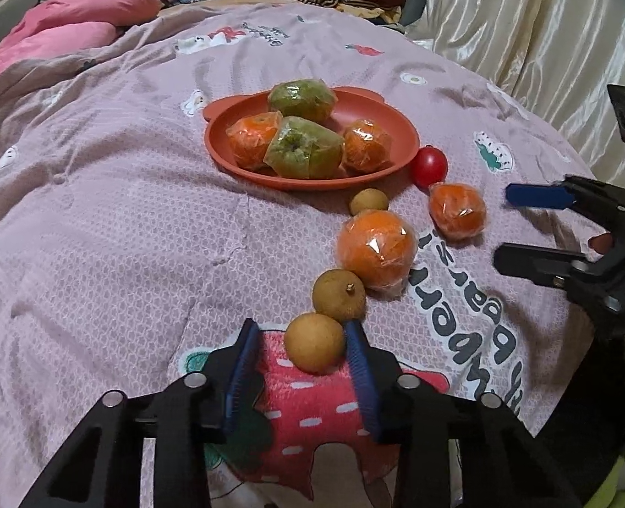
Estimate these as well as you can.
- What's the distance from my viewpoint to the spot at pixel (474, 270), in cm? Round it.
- About 16 centimeters from the camera.
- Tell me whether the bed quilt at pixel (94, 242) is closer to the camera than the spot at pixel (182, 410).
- No.
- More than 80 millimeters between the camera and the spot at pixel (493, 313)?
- Yes.
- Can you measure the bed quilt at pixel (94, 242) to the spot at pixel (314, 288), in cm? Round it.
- They're about 12 centimeters apart.
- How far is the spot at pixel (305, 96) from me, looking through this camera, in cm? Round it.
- Somewhere near 19 centimeters.
